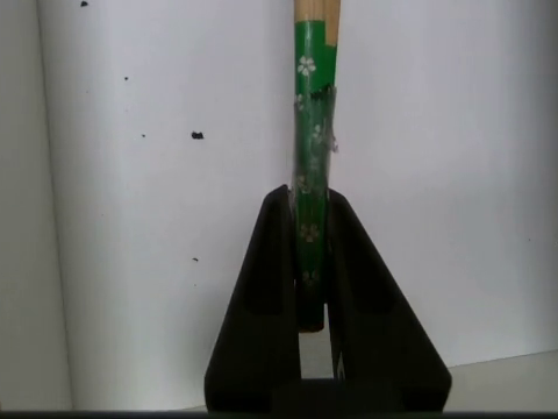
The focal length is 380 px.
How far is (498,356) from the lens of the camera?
20.9 cm

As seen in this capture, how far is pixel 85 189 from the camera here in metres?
0.187

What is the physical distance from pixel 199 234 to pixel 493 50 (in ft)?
0.623

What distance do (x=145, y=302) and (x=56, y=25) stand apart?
0.473 ft

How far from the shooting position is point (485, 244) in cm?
20.9

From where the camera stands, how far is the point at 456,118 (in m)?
0.207

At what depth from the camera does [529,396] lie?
0.578 ft

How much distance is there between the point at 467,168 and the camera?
0.208 m

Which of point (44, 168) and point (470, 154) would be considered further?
point (470, 154)

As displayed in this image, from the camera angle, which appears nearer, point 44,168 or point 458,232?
point 44,168

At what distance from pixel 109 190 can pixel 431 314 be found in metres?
0.181

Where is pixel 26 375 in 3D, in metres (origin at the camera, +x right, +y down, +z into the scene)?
(-0.099, 0.065, 0.147)

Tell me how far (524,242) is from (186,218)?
7.33 inches

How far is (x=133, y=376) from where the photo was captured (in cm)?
19.3

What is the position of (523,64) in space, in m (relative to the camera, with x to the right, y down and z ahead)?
(0.137, -0.081, 0.211)

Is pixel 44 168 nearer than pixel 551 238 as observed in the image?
Yes

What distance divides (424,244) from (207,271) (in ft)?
0.383

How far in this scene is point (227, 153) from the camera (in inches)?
7.61

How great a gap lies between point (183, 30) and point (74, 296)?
0.471 ft

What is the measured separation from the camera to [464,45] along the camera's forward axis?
0.207 meters

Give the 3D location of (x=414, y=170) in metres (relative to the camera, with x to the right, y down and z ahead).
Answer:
(0.073, -0.021, 0.205)
